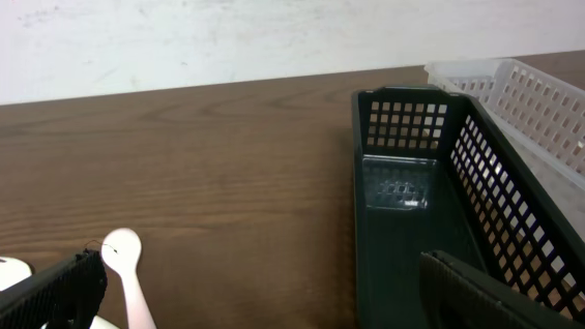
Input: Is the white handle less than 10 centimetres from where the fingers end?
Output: no
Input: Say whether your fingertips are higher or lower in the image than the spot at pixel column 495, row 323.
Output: In the image, the fingertips appear higher than the spot at pixel column 495, row 323.
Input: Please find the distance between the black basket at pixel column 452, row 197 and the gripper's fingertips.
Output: Right now, the black basket is 33.5 centimetres from the gripper tips.
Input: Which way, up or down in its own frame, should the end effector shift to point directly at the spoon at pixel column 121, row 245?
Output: To aim directly at the spoon at pixel column 121, row 245, the end effector must shift, in its own frame, down.
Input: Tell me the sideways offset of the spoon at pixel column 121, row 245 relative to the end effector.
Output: With respect to the gripper tips, the lateral displacement of the spoon at pixel column 121, row 245 is 12.2 centimetres left.
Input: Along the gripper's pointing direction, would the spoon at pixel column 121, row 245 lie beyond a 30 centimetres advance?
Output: no
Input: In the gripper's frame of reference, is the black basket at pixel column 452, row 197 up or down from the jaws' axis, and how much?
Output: The gripper's vertical error to the black basket at pixel column 452, row 197, expressed in its own frame, is 13.0 centimetres down.
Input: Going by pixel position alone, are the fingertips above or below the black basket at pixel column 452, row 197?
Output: The fingertips appear below the black basket at pixel column 452, row 197 in the camera image.
